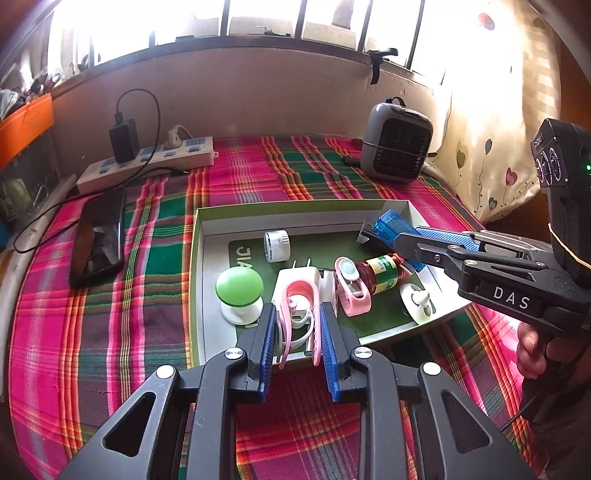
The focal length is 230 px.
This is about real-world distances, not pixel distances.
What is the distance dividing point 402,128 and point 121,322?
16.72 inches

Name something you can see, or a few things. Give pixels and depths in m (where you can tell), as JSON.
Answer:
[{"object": "grey mini fan", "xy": [395, 142], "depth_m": 0.303}, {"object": "black adapter", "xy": [125, 141], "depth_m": 0.251}, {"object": "shallow green-rimmed box", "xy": [196, 266], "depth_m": 0.167}, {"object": "red bottle", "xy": [381, 275], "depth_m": 0.176}, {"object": "white cap", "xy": [277, 246], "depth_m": 0.191}, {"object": "pink clip", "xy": [299, 307]}]

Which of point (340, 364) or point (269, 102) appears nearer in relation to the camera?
point (340, 364)

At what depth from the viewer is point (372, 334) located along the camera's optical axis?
0.17m

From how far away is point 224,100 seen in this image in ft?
1.14

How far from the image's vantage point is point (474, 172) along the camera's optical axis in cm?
42.4

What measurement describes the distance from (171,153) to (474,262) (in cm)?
38.8

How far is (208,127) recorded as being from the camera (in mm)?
377

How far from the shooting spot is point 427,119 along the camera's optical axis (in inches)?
11.03

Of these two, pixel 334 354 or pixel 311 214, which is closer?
pixel 334 354

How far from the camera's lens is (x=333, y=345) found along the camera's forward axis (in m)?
0.08

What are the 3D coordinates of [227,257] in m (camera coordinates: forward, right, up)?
(0.205, -0.062, -0.007)

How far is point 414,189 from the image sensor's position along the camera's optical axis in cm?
36.6

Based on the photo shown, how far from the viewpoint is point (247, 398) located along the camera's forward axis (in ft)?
0.22

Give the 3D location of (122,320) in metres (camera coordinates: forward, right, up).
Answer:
(0.146, -0.147, -0.059)

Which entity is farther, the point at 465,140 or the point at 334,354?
the point at 465,140

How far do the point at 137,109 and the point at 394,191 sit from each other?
491 millimetres

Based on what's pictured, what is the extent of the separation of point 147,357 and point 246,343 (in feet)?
0.37
